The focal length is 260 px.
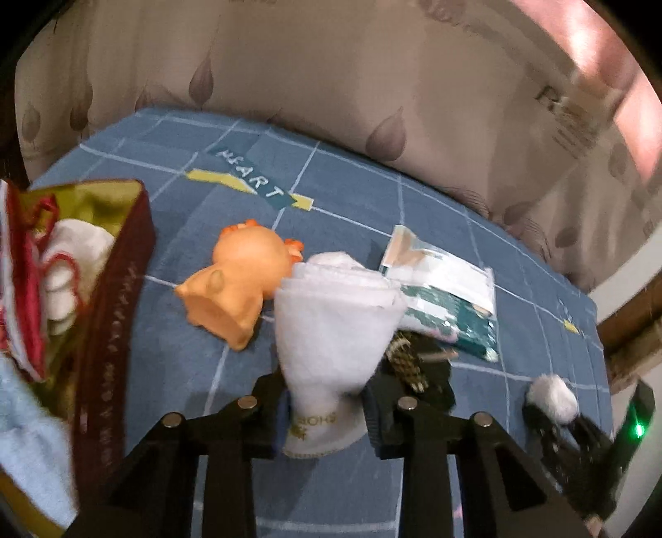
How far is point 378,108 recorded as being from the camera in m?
0.257

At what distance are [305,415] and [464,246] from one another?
30.0cm

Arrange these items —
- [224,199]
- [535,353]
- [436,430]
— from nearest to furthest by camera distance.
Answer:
[436,430], [224,199], [535,353]

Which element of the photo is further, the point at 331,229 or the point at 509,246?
the point at 509,246

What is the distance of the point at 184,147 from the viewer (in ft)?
0.782

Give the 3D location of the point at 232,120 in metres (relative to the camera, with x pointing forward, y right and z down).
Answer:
(0.296, -0.137, -0.242)

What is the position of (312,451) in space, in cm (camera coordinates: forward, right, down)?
(9.0, -0.6, 7.0)

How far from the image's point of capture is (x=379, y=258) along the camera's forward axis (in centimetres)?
22.7

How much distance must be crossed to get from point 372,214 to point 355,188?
0.046 m

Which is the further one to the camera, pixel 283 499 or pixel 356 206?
pixel 356 206

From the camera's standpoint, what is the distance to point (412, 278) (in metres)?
0.182

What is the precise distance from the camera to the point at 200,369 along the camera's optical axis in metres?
0.128

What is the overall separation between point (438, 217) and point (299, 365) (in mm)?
302

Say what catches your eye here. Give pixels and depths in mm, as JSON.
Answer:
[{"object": "rolled white towel", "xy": [331, 326], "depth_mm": 86}, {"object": "gift bag", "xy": [112, 265], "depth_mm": 98}]

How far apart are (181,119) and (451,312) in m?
0.422

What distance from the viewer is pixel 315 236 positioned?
0.218 m

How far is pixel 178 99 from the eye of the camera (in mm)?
274

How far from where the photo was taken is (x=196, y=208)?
0.194m
